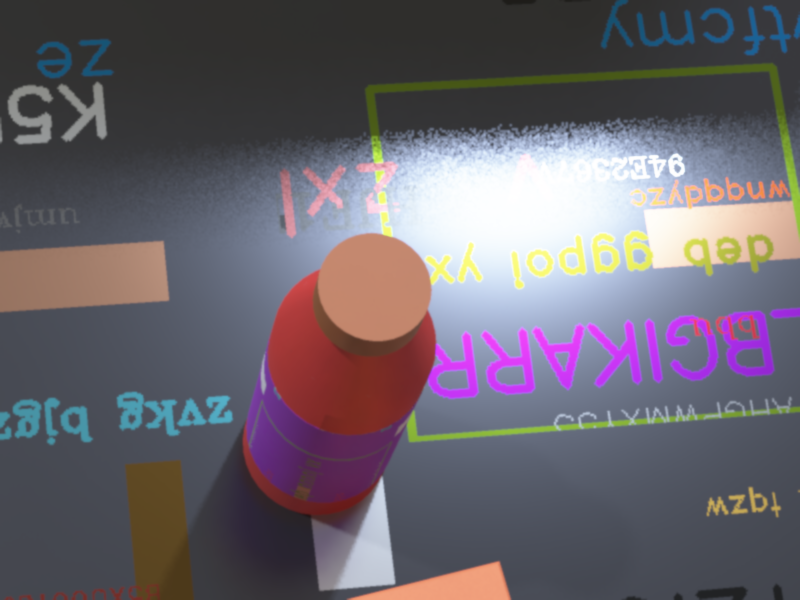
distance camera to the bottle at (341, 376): 0.709 meters
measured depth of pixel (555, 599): 0.819 meters
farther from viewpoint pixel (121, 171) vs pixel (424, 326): Pixel (121, 171)
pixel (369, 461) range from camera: 0.770 meters
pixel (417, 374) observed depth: 0.722 meters
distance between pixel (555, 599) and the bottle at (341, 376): 0.147 meters
